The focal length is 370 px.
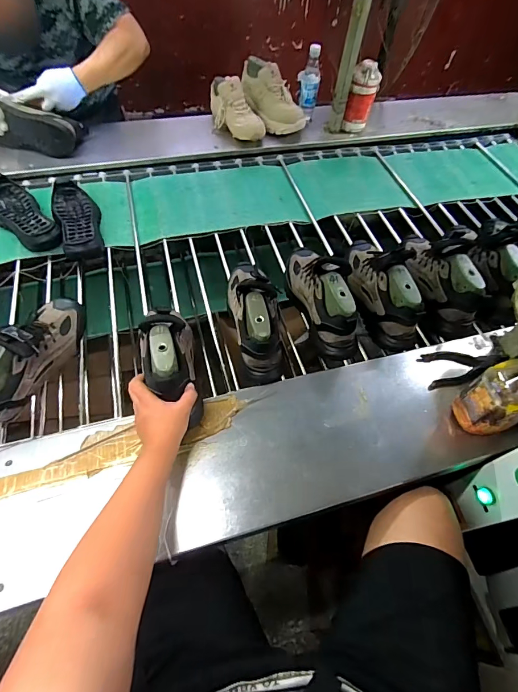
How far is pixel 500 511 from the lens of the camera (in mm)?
677

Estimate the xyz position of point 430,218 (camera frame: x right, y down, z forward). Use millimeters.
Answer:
(543, -403, 1156)

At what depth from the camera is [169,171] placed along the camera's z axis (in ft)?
4.00

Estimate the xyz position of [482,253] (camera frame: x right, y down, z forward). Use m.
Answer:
(0.542, -0.222, 0.883)

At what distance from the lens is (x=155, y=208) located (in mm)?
1066

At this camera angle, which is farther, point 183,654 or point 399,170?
point 399,170

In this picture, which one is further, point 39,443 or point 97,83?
point 97,83

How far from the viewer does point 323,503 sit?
1.962 feet

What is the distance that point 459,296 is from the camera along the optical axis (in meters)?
0.79

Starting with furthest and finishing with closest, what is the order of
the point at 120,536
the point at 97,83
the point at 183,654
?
the point at 97,83 → the point at 183,654 → the point at 120,536

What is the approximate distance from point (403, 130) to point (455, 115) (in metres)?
0.33

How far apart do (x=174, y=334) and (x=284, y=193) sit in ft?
2.37

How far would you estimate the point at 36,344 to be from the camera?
69.4cm

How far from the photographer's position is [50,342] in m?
0.72

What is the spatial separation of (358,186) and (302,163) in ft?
0.70

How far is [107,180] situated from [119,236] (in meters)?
0.29

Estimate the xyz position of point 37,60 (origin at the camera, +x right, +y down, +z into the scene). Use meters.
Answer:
(-0.744, -0.959, 1.229)

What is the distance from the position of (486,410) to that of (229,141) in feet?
3.83

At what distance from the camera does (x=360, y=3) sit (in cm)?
104.1

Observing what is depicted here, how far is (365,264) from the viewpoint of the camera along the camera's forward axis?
852 millimetres

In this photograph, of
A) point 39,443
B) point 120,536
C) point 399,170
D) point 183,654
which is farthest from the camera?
point 399,170

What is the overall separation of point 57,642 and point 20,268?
2.945 feet

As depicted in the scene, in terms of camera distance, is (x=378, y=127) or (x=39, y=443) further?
(x=378, y=127)
